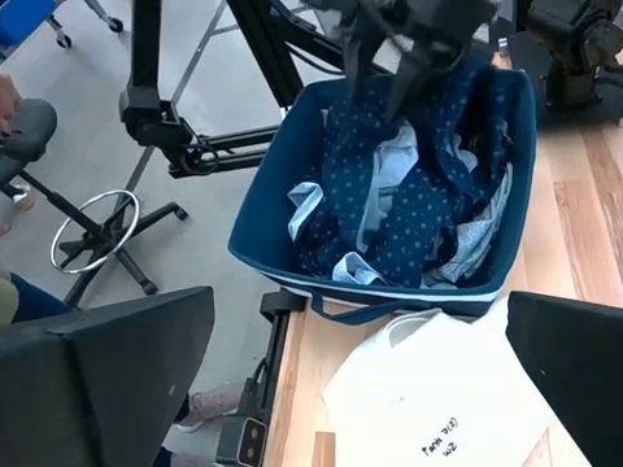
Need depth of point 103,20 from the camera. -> 3840 mm.
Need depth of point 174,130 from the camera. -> 698 mm.
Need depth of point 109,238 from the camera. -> 1930 mm.
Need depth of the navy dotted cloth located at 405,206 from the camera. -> 425 mm.
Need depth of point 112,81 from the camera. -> 3242 mm.
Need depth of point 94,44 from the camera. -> 3803 mm.
